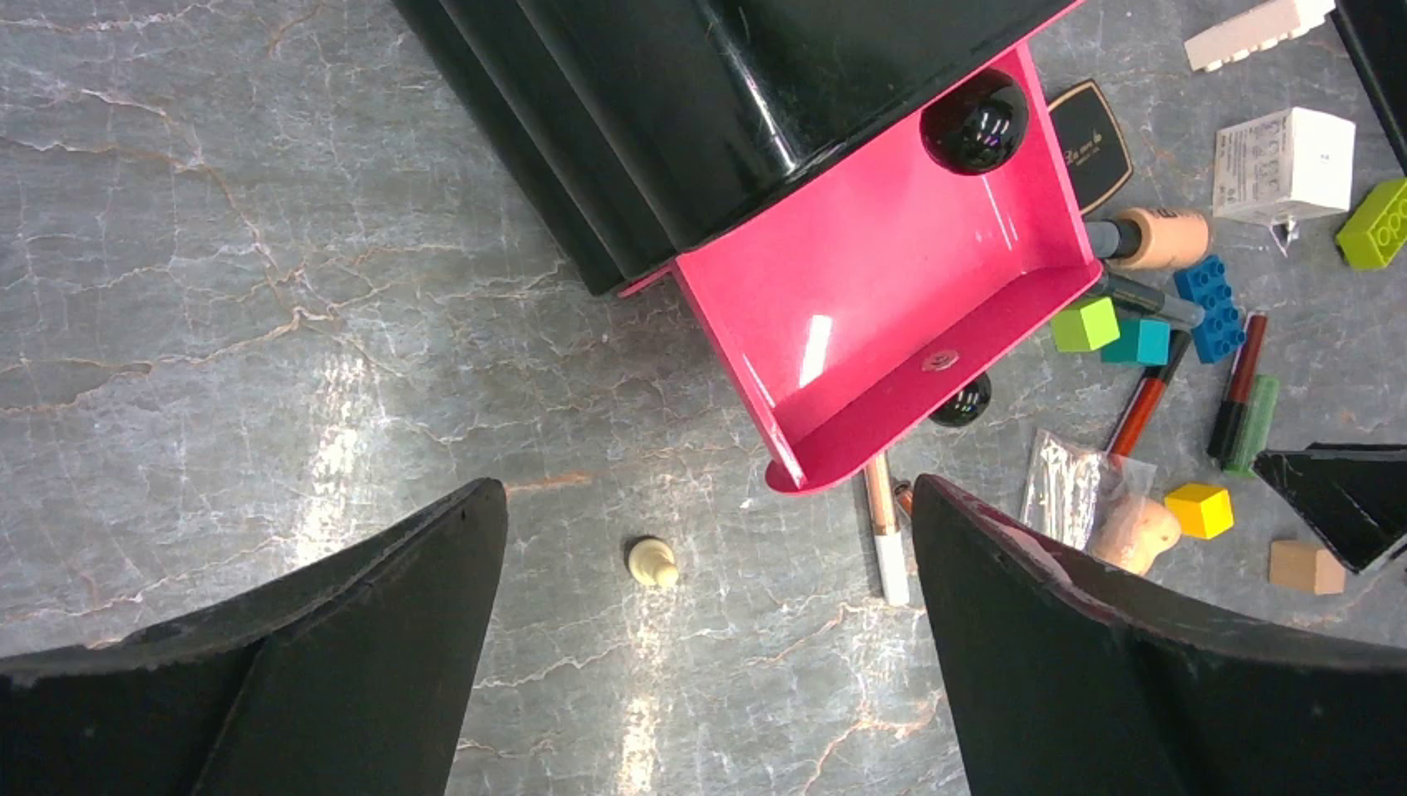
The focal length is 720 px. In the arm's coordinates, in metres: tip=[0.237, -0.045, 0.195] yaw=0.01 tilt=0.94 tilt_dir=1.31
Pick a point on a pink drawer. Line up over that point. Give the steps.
Pink drawer: at (880, 282)
Where the gripper would land: (567, 444)
Offset right in the image: about 0.117 m
Offset up in the image: about 0.067 m
Image right, in the arm's axes = (cos(yaw), sin(yaw)) = (cos(0.01), sin(0.01)) = (1.000, 0.010)
Image up, in the arm's axes = (-sin(yaw), cos(yaw)) = (-0.010, 1.000)
Move = offset right * image right + offset up * image up = 0.117 * (1.000, 0.010) + 0.067 * (-0.010, 1.000) = (0.116, 0.068) m
Target = tip + move = (0.237, -0.045) + (0.116, 0.068) = (0.353, 0.023) m
Distance to move = sqrt(0.116^2 + 0.068^2) = 0.134 m
Lined up before moving (within 0.02 m)? 0.134 >= 0.02, so no
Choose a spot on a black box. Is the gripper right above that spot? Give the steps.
Black box: at (697, 100)
Where the gripper would land: (567, 444)
Offset right in the image: about 0.003 m
Offset up in the image: about 0.086 m
Image right, in the arm's axes = (cos(yaw), sin(yaw)) = (cos(0.01), sin(0.01)) = (1.000, 0.010)
Image up, in the arm's axes = (-sin(yaw), cos(yaw)) = (-0.010, 1.000)
Move = offset right * image right + offset up * image up = 0.003 * (1.000, 0.010) + 0.086 * (-0.010, 1.000) = (0.002, 0.086) m
Target = tip + move = (0.237, -0.045) + (0.002, 0.086) = (0.239, 0.041) m
Distance to move = sqrt(0.002^2 + 0.086^2) = 0.086 m
Lined up (within 0.02 m)? 0.086 >= 0.02, so no
